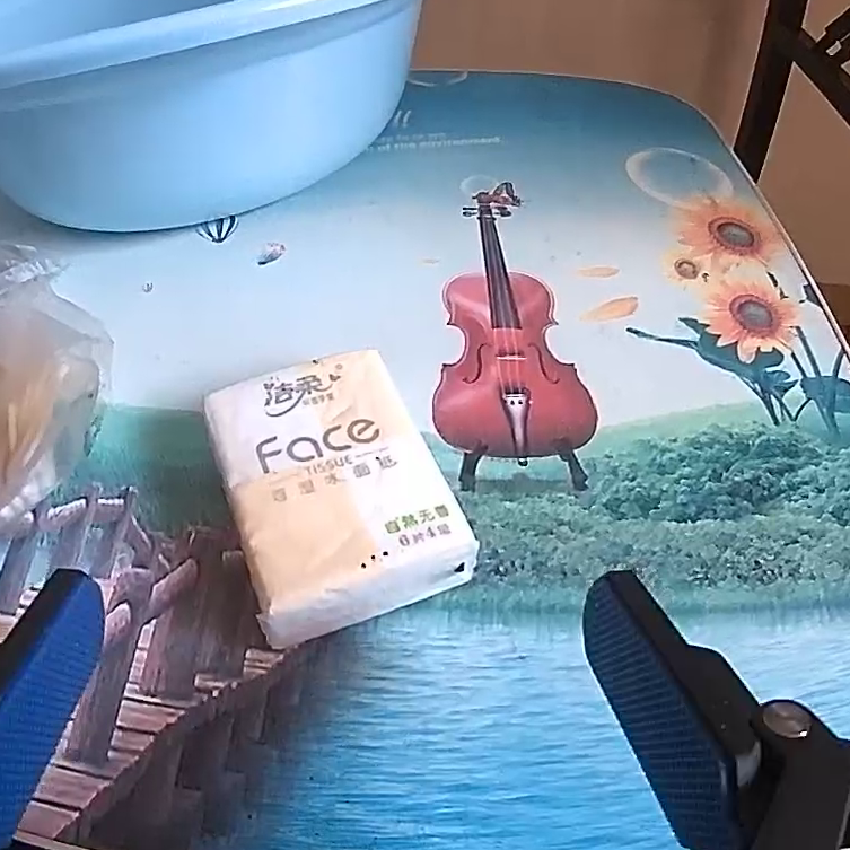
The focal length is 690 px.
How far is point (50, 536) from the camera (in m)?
0.171
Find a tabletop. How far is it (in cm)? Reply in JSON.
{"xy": [569, 695], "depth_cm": 13.4}
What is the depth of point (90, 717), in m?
0.137
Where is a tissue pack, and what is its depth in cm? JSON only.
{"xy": [338, 492], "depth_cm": 14.8}
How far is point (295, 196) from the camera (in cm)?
26.8
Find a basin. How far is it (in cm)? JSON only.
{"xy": [163, 108], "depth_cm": 19.5}
